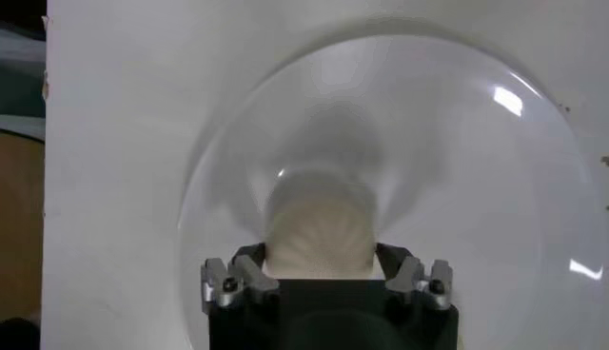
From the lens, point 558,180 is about 9.3 in away.
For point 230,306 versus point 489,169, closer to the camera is point 230,306.
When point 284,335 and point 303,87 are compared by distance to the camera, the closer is point 284,335.
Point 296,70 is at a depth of 8.1 in.
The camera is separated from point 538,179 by 9.5 in.
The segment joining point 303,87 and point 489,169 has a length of 6.3 in.
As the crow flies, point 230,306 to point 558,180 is 9.9 in.
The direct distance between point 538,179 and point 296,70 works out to 8.0 in.
